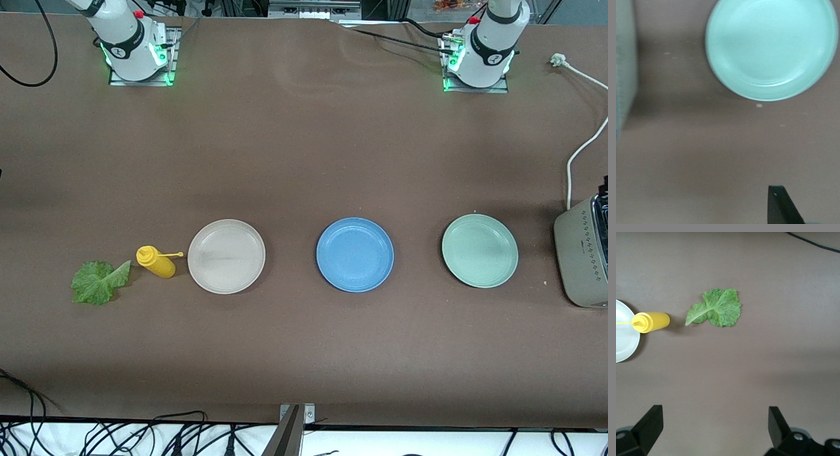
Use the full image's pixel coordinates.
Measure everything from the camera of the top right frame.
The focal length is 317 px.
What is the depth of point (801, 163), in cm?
57.3
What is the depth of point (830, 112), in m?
0.55
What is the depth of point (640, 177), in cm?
57.0
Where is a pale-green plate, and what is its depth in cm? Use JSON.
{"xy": [772, 35], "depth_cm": 49.7}
